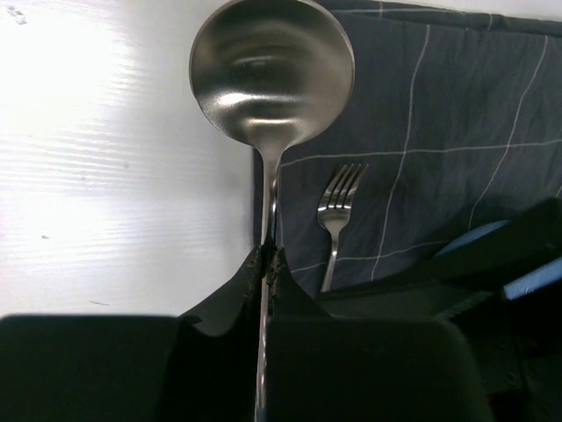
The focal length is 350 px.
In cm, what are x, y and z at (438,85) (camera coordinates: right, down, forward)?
(10.7, -8.7, 23.2)

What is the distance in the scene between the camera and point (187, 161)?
20.8cm

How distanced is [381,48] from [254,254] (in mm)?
157

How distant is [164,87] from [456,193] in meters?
0.232

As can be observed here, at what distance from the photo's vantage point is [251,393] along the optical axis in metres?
0.070

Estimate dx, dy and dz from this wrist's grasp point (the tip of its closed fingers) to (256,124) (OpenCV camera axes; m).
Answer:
(-0.002, -0.047, -0.032)

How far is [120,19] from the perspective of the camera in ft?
0.556

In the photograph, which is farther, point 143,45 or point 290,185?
point 290,185

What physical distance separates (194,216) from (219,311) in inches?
5.94

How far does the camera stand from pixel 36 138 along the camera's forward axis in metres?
0.179

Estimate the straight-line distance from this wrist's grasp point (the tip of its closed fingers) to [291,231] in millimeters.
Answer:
94

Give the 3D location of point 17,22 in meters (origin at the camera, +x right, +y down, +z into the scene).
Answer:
(-0.122, -0.089, 0.158)

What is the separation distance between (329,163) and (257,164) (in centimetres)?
4.8

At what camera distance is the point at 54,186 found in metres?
0.191

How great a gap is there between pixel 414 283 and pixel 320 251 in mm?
112

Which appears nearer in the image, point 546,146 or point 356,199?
point 356,199

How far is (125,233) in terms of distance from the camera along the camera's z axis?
215 mm

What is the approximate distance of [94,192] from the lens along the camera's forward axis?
19.9 centimetres

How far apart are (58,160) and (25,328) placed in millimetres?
185

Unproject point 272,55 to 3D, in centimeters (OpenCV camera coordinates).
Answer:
(-0.3, -4.9, 10.6)

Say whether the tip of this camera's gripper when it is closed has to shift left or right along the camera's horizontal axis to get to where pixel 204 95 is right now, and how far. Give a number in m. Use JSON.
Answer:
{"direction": "left", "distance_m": 0.019}

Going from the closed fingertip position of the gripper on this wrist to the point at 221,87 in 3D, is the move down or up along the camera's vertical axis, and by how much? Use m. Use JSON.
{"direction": "up", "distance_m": 0.057}

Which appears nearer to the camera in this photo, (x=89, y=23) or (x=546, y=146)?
(x=89, y=23)

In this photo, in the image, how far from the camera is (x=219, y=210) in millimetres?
228

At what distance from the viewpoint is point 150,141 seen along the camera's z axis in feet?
0.646

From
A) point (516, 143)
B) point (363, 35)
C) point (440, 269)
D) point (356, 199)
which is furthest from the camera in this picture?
point (516, 143)

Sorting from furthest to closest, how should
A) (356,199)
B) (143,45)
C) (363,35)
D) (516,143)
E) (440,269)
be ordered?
(516,143) → (356,199) → (363,35) → (143,45) → (440,269)
